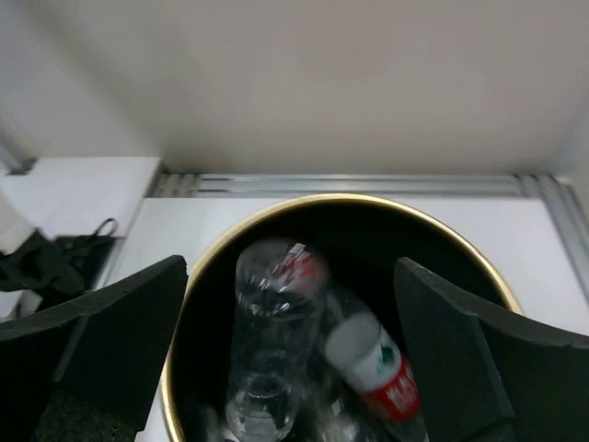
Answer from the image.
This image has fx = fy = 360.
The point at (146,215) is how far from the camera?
Close to 25.2 inches.
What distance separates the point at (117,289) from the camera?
Looks like 4.1 inches.
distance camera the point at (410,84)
Close to 21.2 inches.
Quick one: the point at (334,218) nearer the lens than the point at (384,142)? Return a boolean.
true
